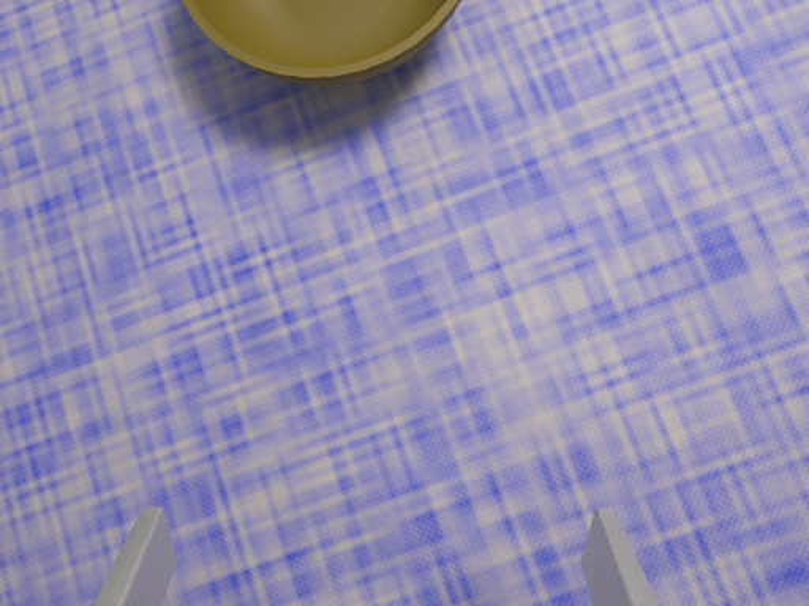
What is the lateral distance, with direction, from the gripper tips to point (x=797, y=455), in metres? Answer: From here, 0.135 metres to the right.
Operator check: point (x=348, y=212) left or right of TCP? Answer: Left, I think.
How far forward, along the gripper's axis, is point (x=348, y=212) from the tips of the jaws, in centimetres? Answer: That'd be 11.7 centimetres.
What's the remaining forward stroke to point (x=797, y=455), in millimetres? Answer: 51 millimetres forward.
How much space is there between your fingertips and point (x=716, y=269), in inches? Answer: Around 5.8 inches, I'd say.
